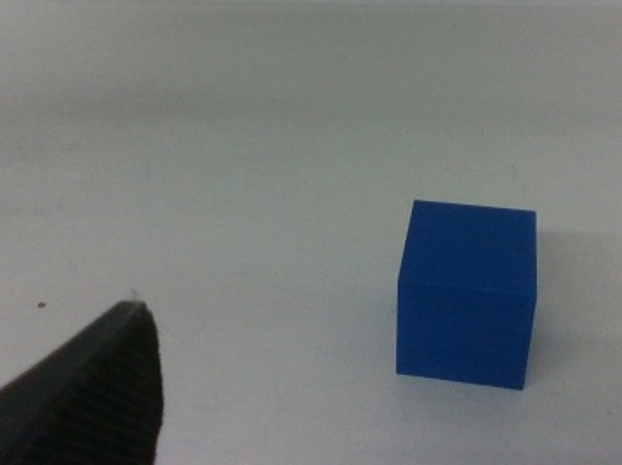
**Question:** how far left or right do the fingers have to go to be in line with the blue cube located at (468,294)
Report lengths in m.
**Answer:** Right by 0.032 metres.

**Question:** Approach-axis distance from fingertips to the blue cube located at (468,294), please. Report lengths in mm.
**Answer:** Around 144 millimetres.

